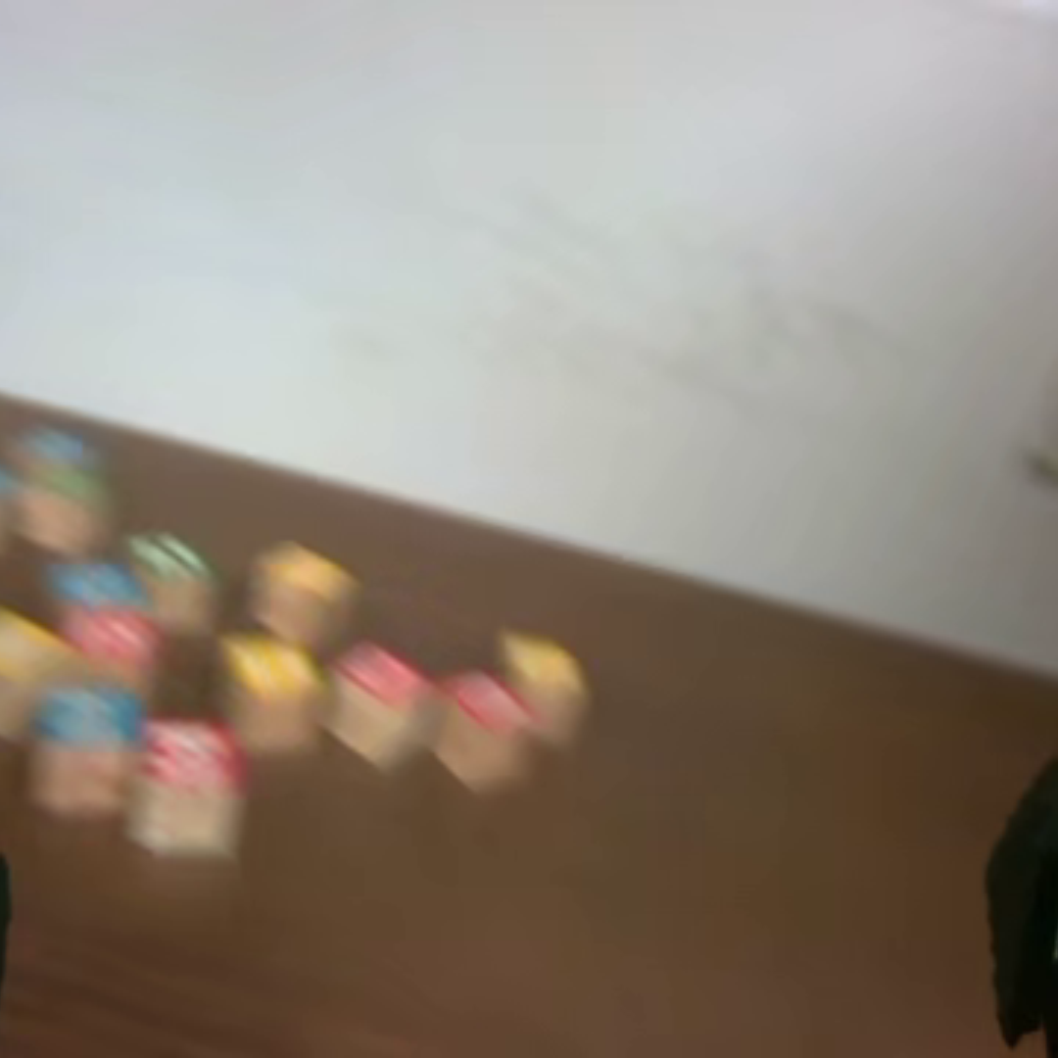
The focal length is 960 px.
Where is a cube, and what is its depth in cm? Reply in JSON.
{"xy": [377, 721], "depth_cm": 39.5}
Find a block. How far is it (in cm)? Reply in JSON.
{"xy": [4, 659], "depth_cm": 35.3}
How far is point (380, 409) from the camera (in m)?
0.620
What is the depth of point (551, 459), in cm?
62.3
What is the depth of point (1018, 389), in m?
0.578
